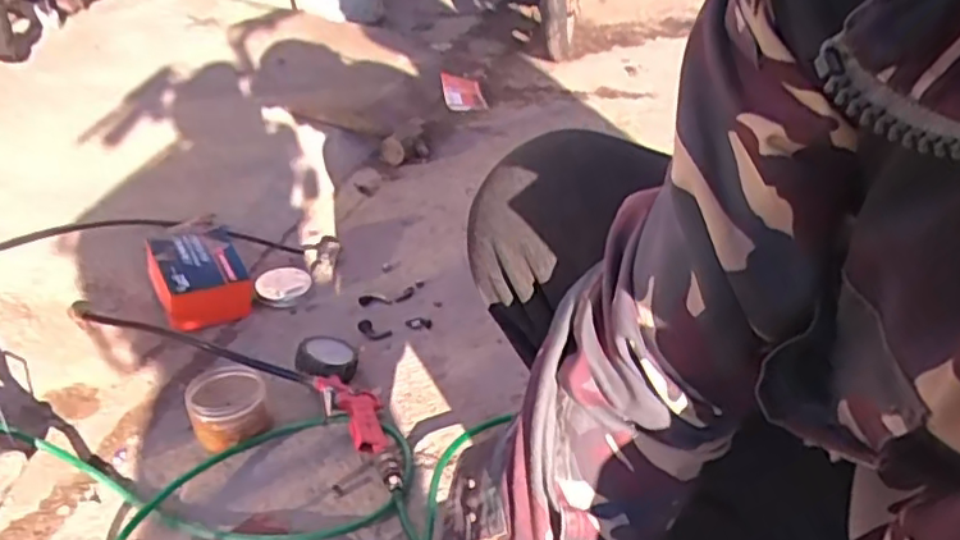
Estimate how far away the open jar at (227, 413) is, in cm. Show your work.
Opposite edges: (188, 416), (266, 389)
True span ≈ 9.6 cm
Span in pixels = sqrt((266 - 188)^2 + (416 - 389)^2) = 83 px
Focal length ≈ 720 px
Distance from the camera = focal length * true span / span in pixels = 720 * 9.6 / 83 = 83.3 cm
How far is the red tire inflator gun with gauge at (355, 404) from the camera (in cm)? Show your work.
Opposite edges: (300, 342), (403, 486)
True span ≈ 20.4 cm
Span in pixels = sqrt((403 - 300)^2 + (486 - 342)^2) = 177 px
Distance from the camera = focal length * true span / span in pixels = 720 * 20.4 / 177 = 83.0 cm
